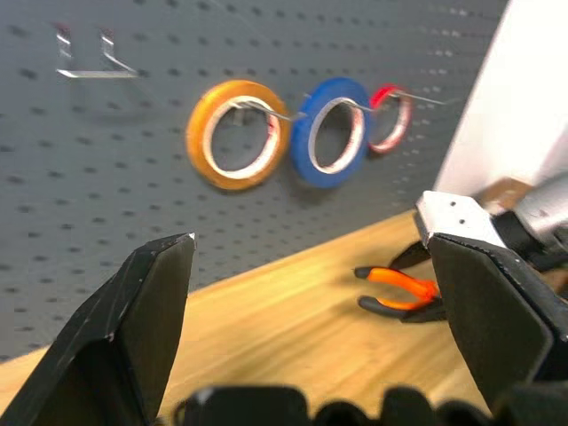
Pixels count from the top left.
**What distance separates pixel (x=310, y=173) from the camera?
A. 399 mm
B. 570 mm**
A

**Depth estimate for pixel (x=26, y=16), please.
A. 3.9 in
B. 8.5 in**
B

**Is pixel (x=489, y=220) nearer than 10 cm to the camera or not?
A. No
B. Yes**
A

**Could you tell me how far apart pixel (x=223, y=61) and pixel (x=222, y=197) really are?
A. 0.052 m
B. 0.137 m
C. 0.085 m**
B

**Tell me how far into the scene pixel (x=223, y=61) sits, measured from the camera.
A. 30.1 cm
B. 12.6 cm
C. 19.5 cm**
A

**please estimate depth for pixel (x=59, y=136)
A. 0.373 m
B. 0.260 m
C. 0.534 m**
B

